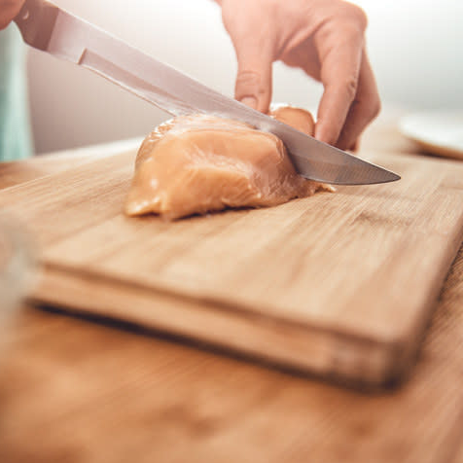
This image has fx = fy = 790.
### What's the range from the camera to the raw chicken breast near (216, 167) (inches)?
19.3 inches

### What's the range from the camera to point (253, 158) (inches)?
20.2 inches

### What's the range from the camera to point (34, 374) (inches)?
13.9 inches

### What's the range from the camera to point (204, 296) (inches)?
14.5 inches

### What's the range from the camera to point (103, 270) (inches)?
15.3 inches

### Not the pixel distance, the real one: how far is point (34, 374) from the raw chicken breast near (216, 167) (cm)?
19.2 centimetres

